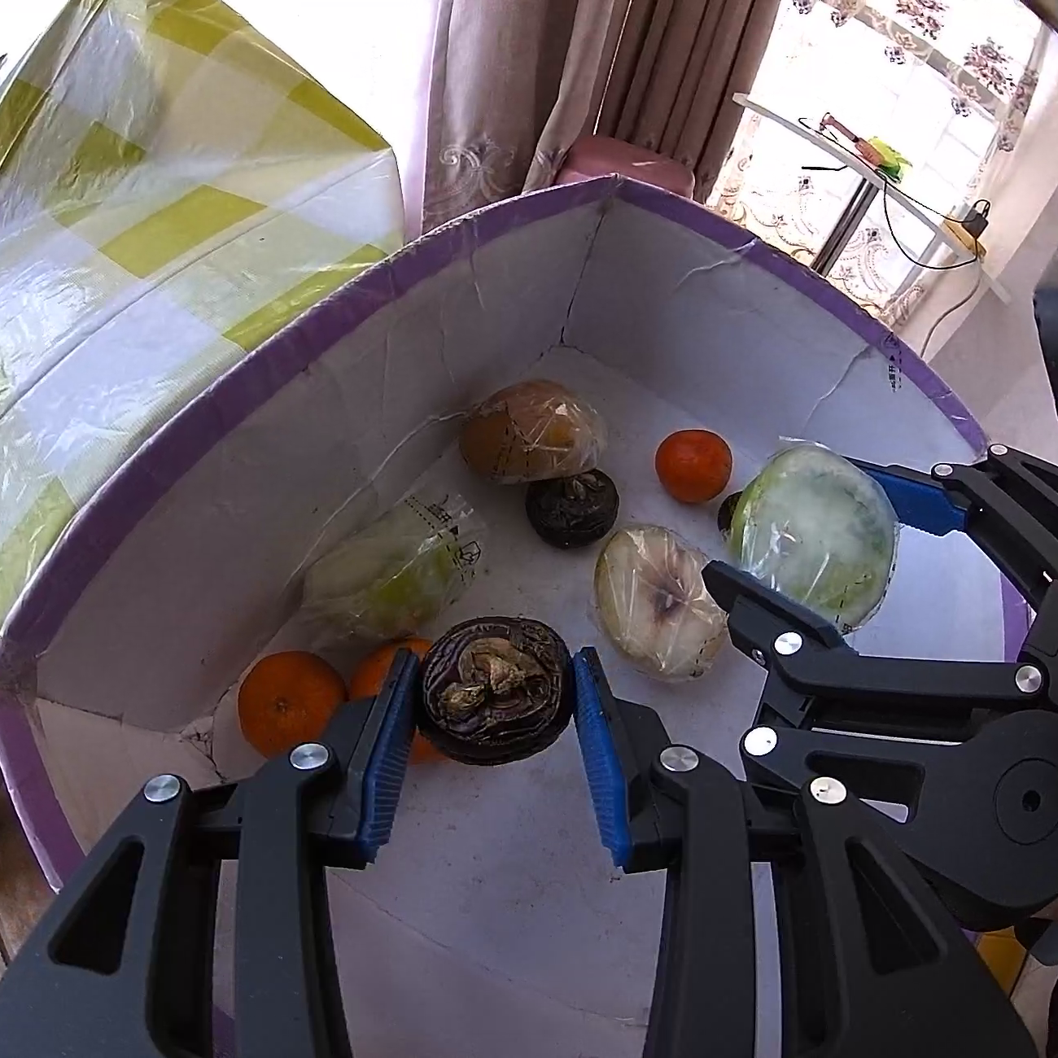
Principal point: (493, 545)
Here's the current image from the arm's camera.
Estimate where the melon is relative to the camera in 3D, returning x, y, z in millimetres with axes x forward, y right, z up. [129, 94, 1]
